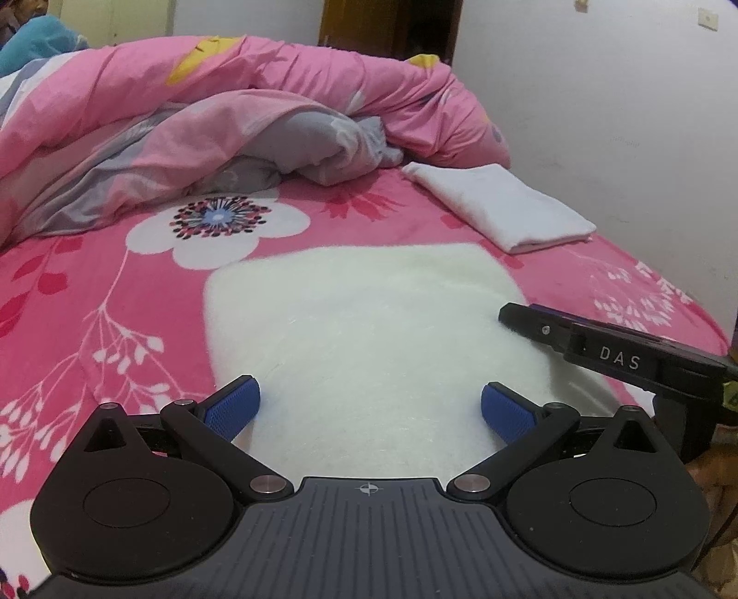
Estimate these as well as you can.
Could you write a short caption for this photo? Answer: A black gripper with blue pads reaches toward white fabric on a pink floral bed.
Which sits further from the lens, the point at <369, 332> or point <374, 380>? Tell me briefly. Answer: The point at <369, 332>, it's more distant.
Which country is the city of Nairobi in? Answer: Kenya
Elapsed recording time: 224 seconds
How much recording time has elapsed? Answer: 224 seconds
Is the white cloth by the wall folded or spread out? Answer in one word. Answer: Folded
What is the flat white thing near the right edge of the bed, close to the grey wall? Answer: It looks like a folded white cloth.
